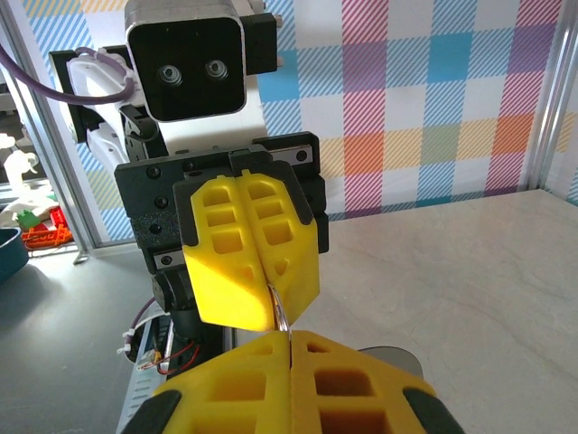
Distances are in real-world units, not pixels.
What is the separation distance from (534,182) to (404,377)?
3.169ft

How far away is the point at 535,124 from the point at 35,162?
1310 mm

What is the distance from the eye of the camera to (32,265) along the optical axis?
2.302ft

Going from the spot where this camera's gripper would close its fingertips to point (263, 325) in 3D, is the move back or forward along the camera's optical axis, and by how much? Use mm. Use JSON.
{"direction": "forward", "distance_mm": 20}

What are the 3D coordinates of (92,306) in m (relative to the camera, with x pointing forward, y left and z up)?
(0.575, 0.314, -0.143)

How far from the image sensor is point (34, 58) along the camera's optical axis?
59.2 centimetres

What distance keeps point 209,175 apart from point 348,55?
0.59 meters

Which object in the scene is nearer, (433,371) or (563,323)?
(433,371)

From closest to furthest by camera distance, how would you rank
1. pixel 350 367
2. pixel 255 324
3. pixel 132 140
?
pixel 350 367 < pixel 255 324 < pixel 132 140

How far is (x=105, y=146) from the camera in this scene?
17.06 inches

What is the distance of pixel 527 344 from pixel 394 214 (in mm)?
367

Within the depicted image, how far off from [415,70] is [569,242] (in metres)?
0.42

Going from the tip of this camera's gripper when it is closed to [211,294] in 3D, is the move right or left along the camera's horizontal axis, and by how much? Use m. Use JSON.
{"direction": "left", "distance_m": 0.026}

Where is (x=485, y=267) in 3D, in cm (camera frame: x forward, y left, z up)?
(57.3, -32.6, -7.9)

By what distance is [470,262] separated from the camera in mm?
586

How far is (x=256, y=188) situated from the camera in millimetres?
148

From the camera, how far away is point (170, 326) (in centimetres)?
52.0

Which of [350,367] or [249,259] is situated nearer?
[350,367]

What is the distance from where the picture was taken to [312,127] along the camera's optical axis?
71.4 centimetres

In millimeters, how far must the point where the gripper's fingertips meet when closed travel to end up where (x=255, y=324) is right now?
25

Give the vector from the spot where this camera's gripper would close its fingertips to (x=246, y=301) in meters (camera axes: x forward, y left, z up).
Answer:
(0.019, 0.014, 0.009)

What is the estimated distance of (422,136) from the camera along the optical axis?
762 mm

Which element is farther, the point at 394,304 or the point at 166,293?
the point at 394,304

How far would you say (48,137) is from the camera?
62.8 cm

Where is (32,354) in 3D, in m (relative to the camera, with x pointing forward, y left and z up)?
(0.490, 0.353, -0.190)

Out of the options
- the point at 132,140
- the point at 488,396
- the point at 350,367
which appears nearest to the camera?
the point at 350,367

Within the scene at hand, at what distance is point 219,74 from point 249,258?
0.08 m
